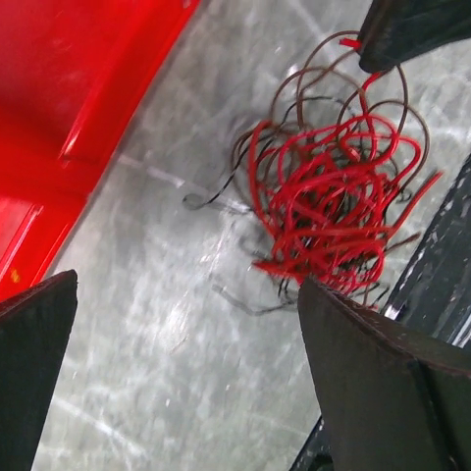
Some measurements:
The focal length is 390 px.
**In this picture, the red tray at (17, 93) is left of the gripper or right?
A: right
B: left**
B

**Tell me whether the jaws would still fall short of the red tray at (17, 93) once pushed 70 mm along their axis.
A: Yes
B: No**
A

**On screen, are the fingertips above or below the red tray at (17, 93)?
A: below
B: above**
A

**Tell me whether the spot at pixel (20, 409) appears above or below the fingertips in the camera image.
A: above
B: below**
B

